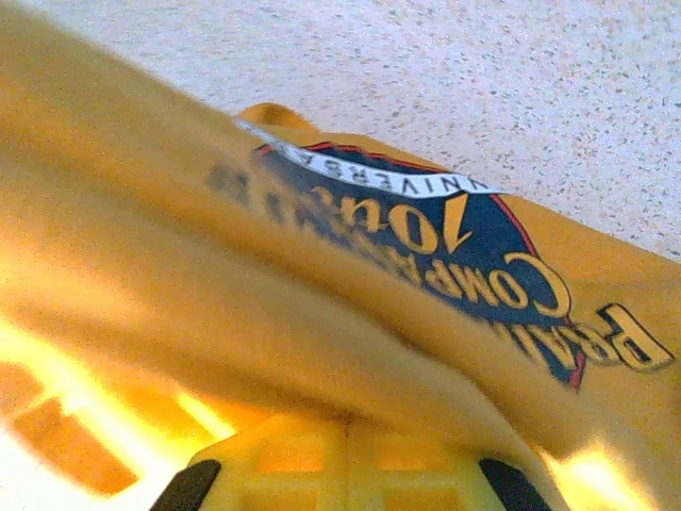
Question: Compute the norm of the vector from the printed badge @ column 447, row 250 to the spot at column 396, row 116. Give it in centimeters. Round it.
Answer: 11 centimeters

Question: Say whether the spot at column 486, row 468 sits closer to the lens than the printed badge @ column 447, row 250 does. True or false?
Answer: True

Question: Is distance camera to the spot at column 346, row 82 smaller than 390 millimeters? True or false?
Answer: True

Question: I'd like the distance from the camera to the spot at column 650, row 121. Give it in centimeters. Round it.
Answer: 24 centimeters

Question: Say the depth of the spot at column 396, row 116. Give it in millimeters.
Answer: 272 millimeters

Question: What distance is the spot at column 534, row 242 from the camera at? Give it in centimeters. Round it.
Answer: 22 centimeters

